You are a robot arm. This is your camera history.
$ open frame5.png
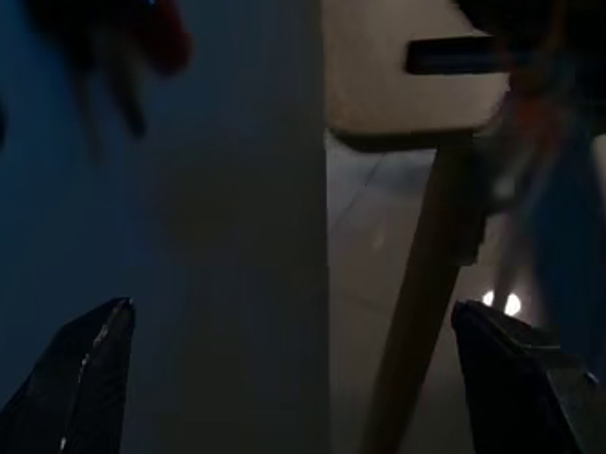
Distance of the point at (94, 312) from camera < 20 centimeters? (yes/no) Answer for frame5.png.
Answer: Yes.
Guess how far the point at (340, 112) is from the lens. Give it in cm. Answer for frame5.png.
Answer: 50.2 centimeters.
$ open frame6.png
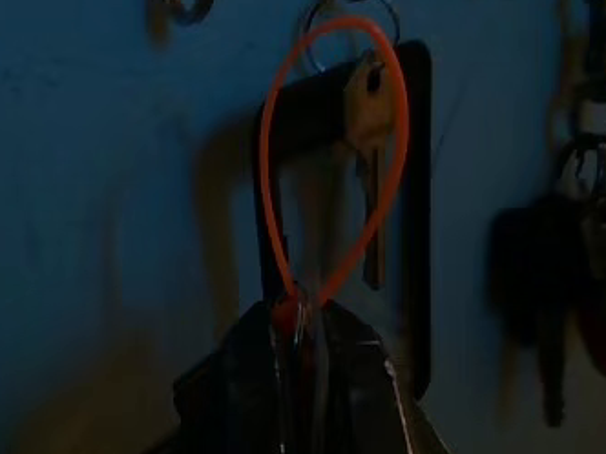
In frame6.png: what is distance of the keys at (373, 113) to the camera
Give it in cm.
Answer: 15.9 centimeters.
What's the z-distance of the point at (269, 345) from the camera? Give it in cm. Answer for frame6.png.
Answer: 9.2 centimeters.
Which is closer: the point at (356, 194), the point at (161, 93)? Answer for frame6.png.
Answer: The point at (161, 93).
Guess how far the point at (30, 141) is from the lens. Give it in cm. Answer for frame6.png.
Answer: 13.1 centimeters.
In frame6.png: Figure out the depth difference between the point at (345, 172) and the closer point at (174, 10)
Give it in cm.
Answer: 4.3 centimeters.
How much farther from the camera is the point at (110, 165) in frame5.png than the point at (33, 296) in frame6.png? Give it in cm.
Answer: 11.4 centimeters.
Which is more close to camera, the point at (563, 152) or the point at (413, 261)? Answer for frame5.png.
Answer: The point at (563, 152).
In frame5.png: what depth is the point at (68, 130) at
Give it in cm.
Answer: 23.1 centimeters.
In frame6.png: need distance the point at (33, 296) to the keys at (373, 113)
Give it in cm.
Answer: 8.1 centimeters.
